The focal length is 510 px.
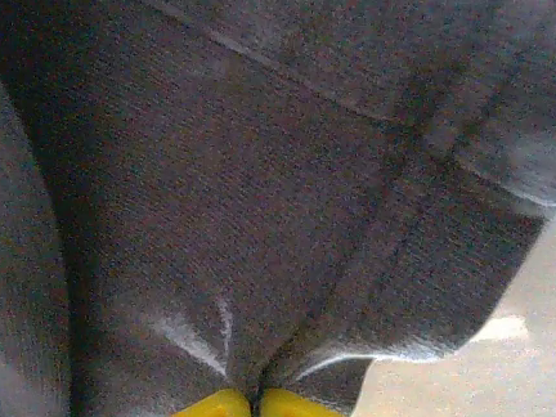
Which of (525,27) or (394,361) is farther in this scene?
(394,361)

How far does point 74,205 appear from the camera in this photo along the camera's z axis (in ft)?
0.33

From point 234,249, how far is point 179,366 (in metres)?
0.03

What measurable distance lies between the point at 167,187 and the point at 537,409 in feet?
0.26

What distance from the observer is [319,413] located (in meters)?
0.08

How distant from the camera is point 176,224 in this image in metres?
0.10

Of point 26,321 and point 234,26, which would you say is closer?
point 234,26

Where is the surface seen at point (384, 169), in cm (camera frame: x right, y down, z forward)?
(1.8, -0.7, 8.6)

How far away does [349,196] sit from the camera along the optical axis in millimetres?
89

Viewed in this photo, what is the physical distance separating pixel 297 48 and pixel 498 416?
78 mm

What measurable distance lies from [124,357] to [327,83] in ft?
0.23

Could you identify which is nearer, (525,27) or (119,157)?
(525,27)

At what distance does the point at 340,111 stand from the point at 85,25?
4.8cm

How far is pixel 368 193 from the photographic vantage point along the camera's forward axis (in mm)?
88

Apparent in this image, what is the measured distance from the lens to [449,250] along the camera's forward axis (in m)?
0.09

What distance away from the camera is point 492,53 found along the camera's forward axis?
0.251 ft

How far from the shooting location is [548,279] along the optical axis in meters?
0.09

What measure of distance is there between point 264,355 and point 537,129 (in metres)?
0.06

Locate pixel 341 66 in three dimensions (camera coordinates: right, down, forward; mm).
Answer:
(10, -23, 82)

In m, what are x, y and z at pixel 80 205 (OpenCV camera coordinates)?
(-0.040, -0.001, 0.100)

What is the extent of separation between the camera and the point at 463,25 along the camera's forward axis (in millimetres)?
77
